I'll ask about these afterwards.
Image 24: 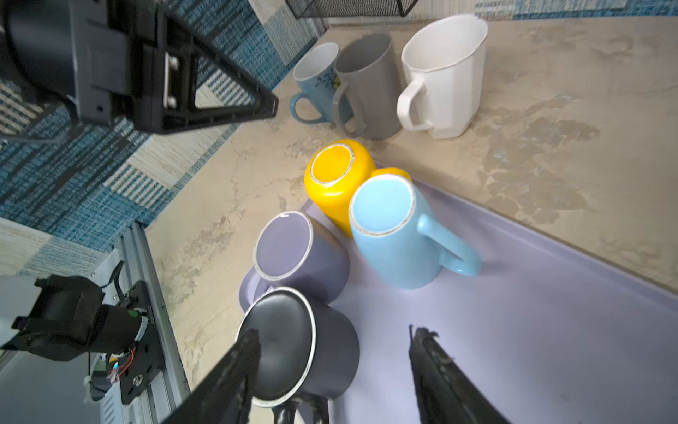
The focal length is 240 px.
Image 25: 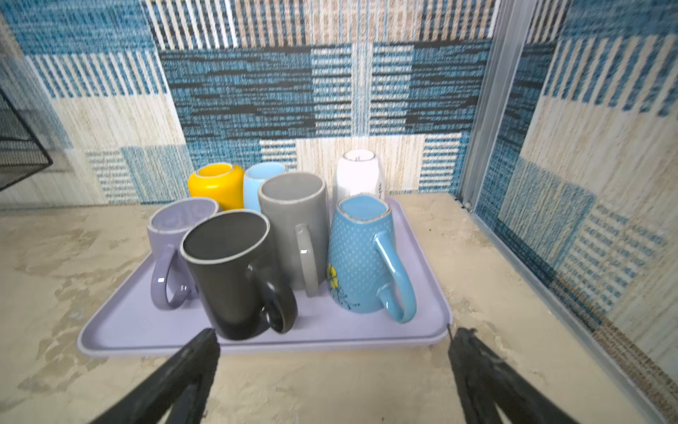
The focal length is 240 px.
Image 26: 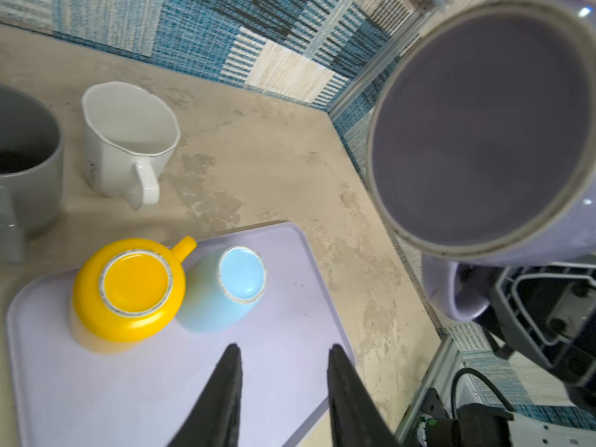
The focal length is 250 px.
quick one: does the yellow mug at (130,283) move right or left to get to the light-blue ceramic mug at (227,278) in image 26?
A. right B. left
A.
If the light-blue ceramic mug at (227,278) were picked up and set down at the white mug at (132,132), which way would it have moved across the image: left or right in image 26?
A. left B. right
A.
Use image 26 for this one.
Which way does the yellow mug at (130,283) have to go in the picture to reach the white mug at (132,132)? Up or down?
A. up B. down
A.
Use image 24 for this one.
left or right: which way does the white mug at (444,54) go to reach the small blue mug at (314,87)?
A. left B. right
A.
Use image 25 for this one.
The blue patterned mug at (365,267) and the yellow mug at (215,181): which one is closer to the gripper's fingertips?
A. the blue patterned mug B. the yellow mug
A.
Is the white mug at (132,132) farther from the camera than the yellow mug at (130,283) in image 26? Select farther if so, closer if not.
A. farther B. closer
A.
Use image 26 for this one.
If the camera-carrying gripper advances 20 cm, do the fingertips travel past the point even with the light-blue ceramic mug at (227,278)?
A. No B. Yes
B.
